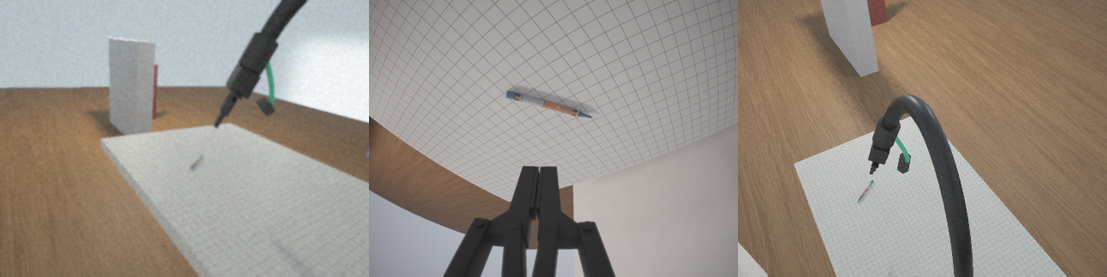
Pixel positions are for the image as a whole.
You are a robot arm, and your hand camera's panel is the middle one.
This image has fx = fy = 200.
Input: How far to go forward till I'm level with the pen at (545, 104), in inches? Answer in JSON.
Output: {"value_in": 4.2}
